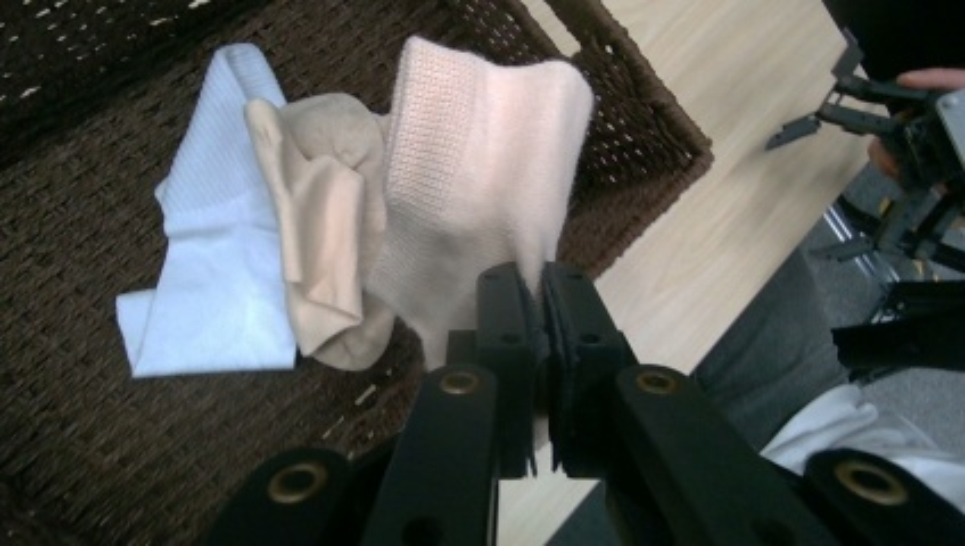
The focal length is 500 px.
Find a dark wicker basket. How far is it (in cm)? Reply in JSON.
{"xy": [128, 453], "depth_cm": 27.2}
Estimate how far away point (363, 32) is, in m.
0.324
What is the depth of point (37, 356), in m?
0.262
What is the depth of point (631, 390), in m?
0.071
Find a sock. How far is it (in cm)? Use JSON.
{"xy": [203, 324], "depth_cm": 27.8}
